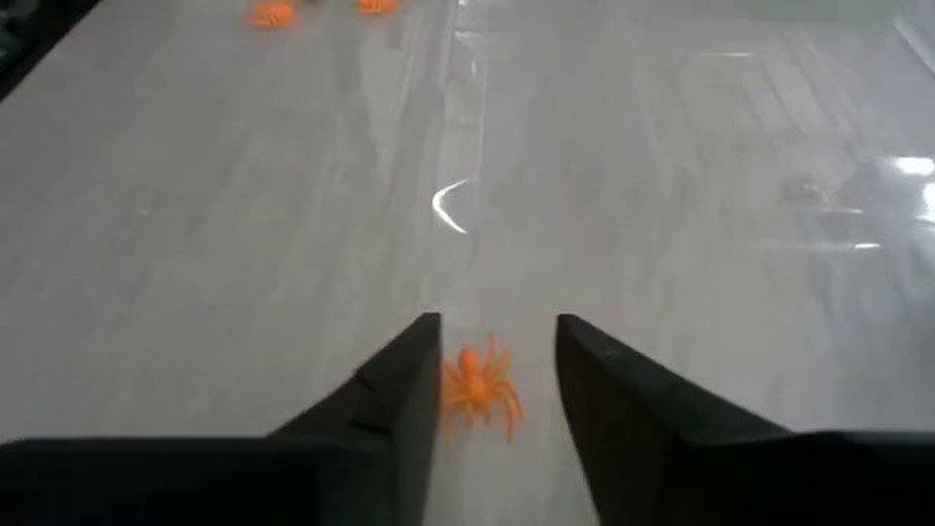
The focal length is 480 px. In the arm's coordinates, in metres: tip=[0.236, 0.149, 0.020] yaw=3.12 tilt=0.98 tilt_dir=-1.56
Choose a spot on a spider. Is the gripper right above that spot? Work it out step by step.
Spider: pixel (478, 386)
Where the gripper would land: (506, 396)
Gap right in the picture ≈ -0.008 m
Gap up in the picture ≈ 0.003 m
Picture right, in the arm's axes = (cos(yaw), sin(yaw)) = (cos(3.12), sin(3.12)) = (-1.000, 0.022)
Picture up, in the arm's axes = (-sin(yaw), cos(yaw)) = (-0.022, -1.000)
Move = gap right · picture right + gap up · picture up = -0.008 · (-1.000, 0.022) + 0.003 · (-0.022, -1.000) = (0.008, -0.003) m
Target = tip + move = (0.236, 0.149) + (0.008, -0.003) = (0.244, 0.146) m
Distance to move = √(0.008² + (-0.003)²) = 0.009 m
Lined up (within 0.02 m)? 0.009 < 0.02, so yes
